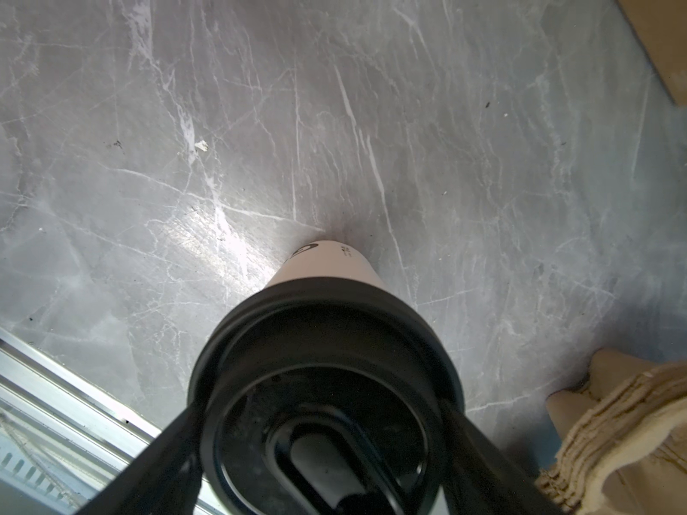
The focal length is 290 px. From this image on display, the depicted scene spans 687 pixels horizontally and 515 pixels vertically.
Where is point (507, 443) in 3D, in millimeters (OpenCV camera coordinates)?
(130, 139, 246)

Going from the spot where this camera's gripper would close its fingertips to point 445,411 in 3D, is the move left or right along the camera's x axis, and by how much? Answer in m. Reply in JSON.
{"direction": "right", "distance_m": 0.038}

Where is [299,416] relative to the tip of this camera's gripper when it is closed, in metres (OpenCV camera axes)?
(-0.004, -0.010, -0.020)

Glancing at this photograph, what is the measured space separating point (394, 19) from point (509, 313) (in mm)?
189

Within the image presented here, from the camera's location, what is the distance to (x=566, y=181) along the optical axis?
191mm

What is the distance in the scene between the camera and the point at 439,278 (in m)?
0.20

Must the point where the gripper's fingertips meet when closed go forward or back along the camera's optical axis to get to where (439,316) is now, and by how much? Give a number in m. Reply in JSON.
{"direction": "forward", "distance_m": 0.116}

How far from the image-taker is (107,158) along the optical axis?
0.17 metres

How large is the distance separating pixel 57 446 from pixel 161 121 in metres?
0.27

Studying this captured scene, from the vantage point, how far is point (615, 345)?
225 mm

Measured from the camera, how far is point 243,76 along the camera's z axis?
0.532 ft

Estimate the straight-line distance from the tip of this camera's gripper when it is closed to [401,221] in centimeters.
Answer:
12.7

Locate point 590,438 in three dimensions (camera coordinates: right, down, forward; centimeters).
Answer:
(14.1, 9.7, 18.2)

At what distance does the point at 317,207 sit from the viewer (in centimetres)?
18.6

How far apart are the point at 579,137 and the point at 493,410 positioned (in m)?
0.19

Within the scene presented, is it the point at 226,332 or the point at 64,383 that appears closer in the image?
the point at 226,332

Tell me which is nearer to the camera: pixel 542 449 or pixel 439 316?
pixel 439 316

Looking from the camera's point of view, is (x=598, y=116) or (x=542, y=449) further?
(x=542, y=449)

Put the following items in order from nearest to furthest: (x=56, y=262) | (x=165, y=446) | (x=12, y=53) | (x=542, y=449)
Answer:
(x=165, y=446), (x=12, y=53), (x=56, y=262), (x=542, y=449)

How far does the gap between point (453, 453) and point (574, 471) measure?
6.16 inches

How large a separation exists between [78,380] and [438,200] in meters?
0.30

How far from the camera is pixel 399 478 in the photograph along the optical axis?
0.09 metres

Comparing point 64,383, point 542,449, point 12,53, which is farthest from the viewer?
point 542,449

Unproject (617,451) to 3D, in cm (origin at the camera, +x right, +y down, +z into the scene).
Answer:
(14.5, 9.6, 16.9)

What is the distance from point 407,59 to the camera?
0.544 ft

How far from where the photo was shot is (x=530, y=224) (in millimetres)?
197

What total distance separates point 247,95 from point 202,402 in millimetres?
153
